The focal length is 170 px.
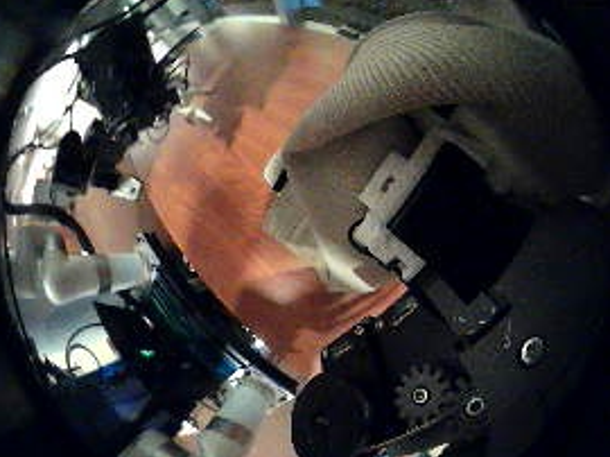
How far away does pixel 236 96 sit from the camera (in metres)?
0.297

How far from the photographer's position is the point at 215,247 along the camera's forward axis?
28.1 centimetres

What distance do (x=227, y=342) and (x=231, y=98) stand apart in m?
0.551

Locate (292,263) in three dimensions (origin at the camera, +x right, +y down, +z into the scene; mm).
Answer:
(-19, 54, 259)

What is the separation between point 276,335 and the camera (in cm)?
25.6

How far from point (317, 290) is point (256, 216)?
0.152 meters

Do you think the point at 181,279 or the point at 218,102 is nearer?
the point at 218,102

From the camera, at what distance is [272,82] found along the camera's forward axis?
0.285 meters

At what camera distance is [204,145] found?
0.980ft

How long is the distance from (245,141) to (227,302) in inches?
11.49

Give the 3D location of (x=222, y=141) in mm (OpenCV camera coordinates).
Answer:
(-163, -170, 292)

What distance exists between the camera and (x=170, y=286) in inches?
14.05

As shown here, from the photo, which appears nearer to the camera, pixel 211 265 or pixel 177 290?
pixel 211 265

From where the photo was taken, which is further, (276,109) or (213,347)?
(213,347)

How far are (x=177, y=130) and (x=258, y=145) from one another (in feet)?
0.843

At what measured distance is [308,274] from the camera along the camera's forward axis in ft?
0.833

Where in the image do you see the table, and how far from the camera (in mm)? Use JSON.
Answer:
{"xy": [224, 182], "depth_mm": 285}

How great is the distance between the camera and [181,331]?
34.8 centimetres
